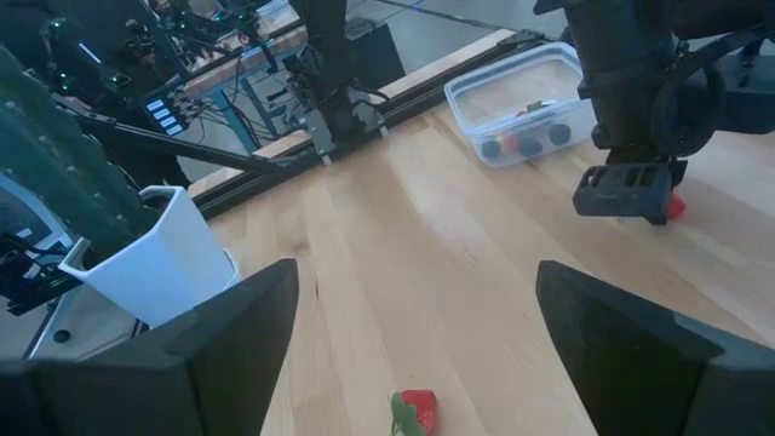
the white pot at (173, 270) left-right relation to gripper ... Left.
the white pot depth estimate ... 0.402 m.
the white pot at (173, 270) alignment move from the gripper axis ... Left by 0.233 m; down by 0.139 m.
